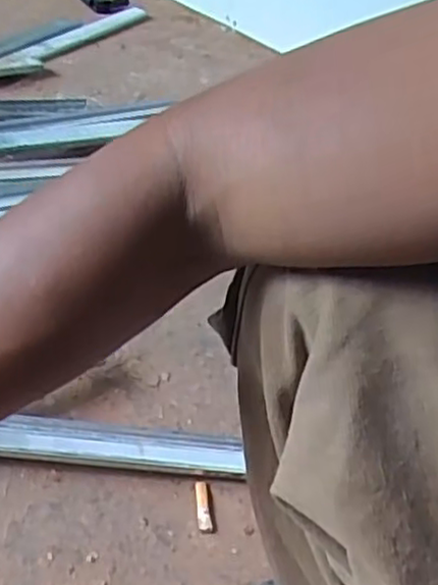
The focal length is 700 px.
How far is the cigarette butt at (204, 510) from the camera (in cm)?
61.0
